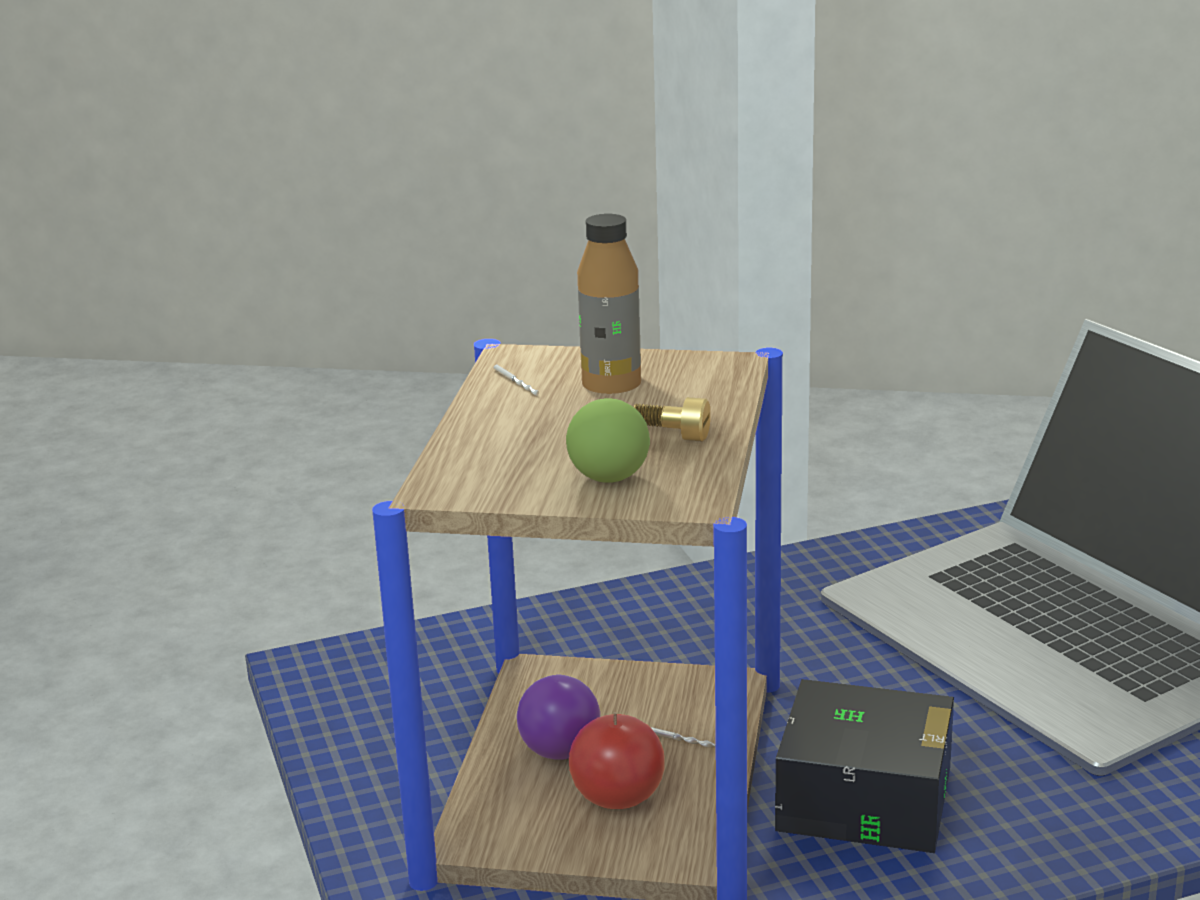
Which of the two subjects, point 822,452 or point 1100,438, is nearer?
point 1100,438

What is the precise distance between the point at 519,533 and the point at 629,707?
35.7cm

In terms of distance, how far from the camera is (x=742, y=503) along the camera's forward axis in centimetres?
311.2

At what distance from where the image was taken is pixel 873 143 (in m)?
3.86

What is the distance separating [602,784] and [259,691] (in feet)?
1.25

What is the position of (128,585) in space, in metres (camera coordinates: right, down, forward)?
(-0.880, 0.253, 3.391)

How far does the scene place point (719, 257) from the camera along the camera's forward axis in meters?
3.00

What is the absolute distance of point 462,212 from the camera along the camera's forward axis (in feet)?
13.43

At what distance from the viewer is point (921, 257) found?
12.942 feet

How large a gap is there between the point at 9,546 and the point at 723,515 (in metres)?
2.67

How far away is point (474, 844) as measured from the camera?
1.35 metres

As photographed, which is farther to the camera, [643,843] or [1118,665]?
[1118,665]

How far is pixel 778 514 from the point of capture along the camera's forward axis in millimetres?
1487

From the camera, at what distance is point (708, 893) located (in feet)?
4.27

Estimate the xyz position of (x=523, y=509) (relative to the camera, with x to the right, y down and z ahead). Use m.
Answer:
(-0.051, 0.039, 1.202)

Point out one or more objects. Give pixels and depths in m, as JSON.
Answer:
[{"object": "box", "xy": [864, 765], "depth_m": 1.339}]

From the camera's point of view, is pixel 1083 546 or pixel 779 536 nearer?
pixel 779 536

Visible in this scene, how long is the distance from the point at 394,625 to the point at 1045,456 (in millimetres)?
793
